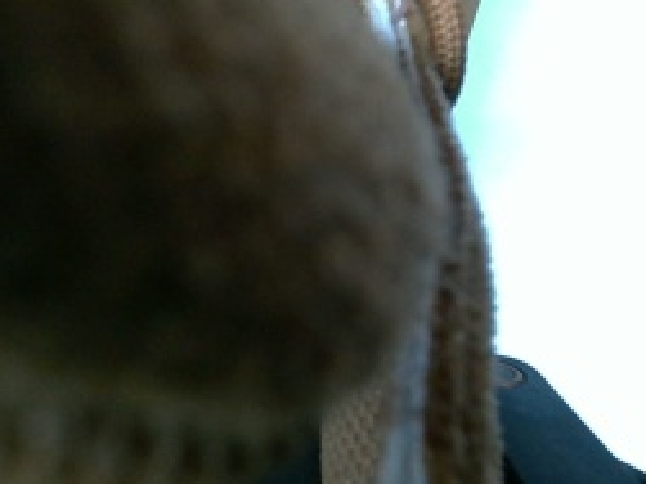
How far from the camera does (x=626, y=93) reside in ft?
0.608

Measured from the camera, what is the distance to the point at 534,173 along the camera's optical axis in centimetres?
19.3

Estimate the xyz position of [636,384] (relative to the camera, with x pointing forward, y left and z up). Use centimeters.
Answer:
(20.9, -11.7, -5.3)

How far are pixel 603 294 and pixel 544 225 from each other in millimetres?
34

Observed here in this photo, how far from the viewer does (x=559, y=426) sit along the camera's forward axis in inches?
2.69

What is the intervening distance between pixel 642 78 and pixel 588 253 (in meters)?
0.060

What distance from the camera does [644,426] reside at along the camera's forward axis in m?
0.212

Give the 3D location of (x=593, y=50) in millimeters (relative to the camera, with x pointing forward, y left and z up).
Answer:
(182, -87, 62)

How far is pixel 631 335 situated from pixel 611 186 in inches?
2.22

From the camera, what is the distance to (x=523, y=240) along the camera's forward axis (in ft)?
0.654

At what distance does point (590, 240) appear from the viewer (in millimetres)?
198

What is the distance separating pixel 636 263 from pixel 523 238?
0.041 metres

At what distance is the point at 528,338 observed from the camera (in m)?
0.208

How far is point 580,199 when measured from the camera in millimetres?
195

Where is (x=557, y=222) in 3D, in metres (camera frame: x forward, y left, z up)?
(0.197, -0.082, 0.007)

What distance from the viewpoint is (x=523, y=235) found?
0.652 feet
